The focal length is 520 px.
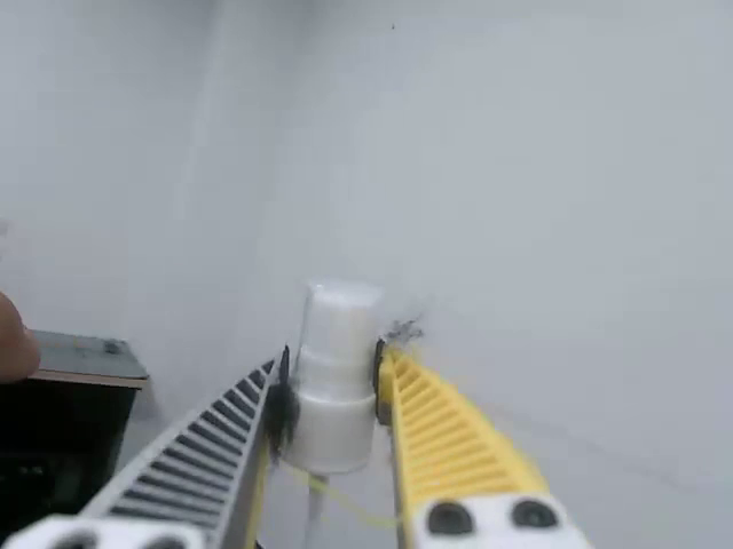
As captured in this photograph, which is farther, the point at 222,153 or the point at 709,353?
the point at 222,153

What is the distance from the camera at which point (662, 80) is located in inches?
25.02

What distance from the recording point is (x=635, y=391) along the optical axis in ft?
1.991

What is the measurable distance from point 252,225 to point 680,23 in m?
1.141

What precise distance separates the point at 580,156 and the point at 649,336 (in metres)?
0.258

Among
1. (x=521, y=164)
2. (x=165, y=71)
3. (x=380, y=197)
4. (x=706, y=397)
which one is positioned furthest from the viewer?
(x=165, y=71)

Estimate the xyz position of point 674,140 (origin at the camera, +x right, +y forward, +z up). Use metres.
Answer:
(0.379, 0.614, 0.150)

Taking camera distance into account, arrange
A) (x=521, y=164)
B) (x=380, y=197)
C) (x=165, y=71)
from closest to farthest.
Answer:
(x=521, y=164) < (x=380, y=197) < (x=165, y=71)

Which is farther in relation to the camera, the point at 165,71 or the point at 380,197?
the point at 165,71

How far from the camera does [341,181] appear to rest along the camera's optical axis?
46.92 inches

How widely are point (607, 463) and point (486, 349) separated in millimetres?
225

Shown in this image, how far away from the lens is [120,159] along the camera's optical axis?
1448 mm

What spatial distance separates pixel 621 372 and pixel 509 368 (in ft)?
0.526

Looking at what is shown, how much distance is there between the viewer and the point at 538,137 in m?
0.769

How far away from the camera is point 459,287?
85.0cm

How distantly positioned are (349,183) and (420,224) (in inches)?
10.74

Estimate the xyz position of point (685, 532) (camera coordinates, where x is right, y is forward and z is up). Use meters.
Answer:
(0.348, 0.539, -0.277)

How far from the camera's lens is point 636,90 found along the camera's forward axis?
26.01 inches

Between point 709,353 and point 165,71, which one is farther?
point 165,71

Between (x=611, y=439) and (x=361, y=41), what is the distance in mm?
984

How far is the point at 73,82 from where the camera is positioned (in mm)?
1359

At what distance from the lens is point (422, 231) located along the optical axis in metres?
0.945

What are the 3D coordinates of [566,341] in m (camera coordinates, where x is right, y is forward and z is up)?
(0.282, 0.686, -0.097)
